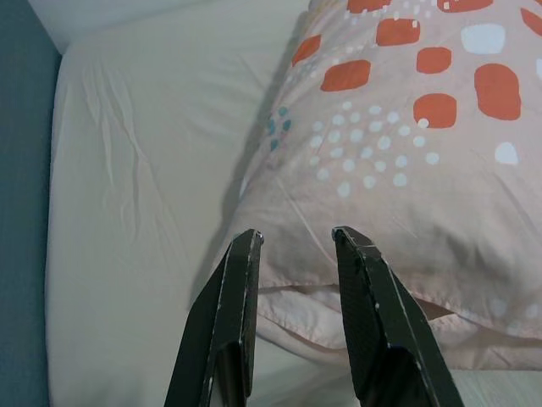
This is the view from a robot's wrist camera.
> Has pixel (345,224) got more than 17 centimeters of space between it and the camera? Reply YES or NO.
YES
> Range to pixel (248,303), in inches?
3.1 inches
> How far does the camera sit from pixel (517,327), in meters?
0.314 meters
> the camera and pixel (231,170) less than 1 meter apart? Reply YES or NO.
YES
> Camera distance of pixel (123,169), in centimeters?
56.9 centimeters
